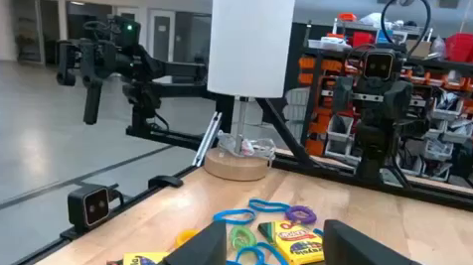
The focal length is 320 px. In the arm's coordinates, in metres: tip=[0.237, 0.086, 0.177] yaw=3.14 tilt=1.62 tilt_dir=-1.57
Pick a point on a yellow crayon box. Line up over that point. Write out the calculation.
Yellow crayon box: at (295, 240)
Going straight down, the gripper lands: below the image
Error right in the image: about 0.082 m
Error up in the image: about 0.302 m
Image right, in the arm's axes = (cos(yaw), sin(yaw)) = (cos(3.14), sin(3.14)) = (-1.000, 0.002)
Image up, in the arm's axes = (-sin(yaw), cos(yaw)) = (-0.002, -1.000)
Move = error right * image right + error up * image up = 0.082 * (-1.000, 0.002) + 0.302 * (-0.002, -1.000) = (-0.083, -0.302) m
New position = tip + move = (0.237, 0.086) + (-0.083, -0.302) = (0.154, -0.216) m
Length of the move = sqrt((-0.083)^2 + (-0.302)^2) = 0.313 m
Lined up already (within 0.02 m)? 0.313 >= 0.02, so no
